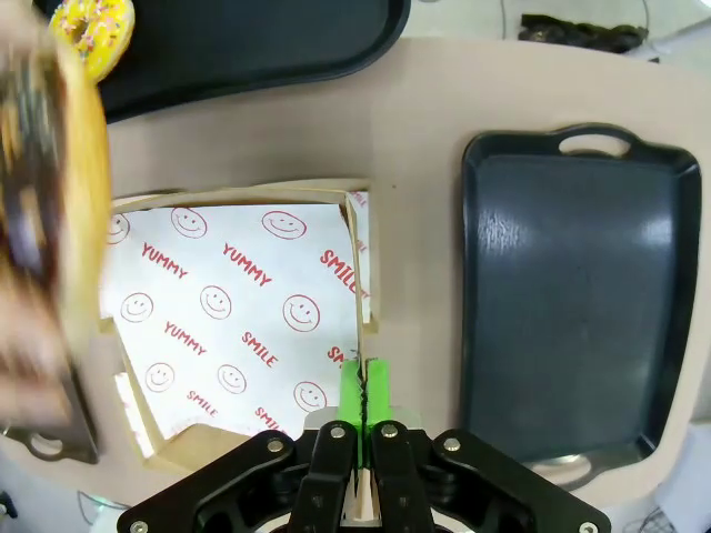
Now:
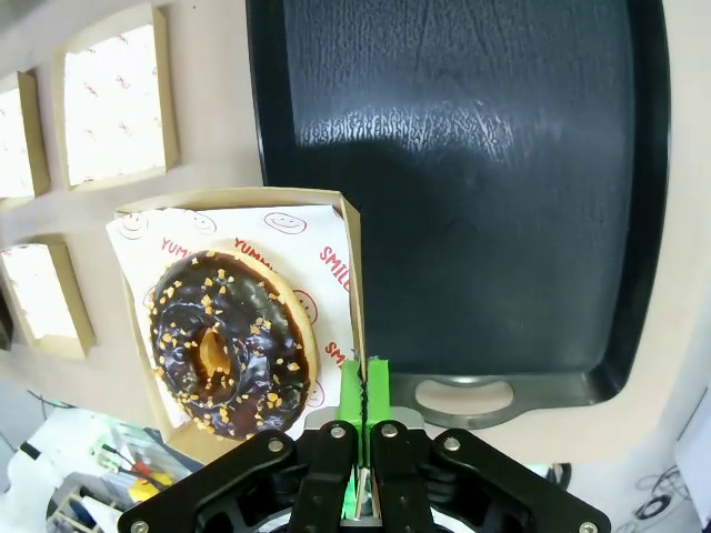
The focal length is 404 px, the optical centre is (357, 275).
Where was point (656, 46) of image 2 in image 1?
[692, 240]
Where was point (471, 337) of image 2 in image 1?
[568, 432]
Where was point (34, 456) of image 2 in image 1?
out of view
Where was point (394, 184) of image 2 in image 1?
[537, 341]
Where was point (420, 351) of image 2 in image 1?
[535, 446]
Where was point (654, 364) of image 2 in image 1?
[670, 430]
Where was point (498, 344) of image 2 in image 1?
[583, 434]
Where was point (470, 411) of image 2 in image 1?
[564, 480]
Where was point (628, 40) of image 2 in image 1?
[675, 235]
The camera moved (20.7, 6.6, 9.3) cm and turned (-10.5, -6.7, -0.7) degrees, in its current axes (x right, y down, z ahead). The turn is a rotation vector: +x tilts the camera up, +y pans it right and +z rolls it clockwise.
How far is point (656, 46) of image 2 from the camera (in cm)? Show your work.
In image 1: (692, 240)
Lens distortion: too large to triangulate
Estimated depth ~ 18.8 cm
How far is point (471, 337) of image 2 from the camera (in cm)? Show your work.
In image 1: (568, 432)
Lens distortion: too large to triangulate
Estimated depth ~ 31.8 cm
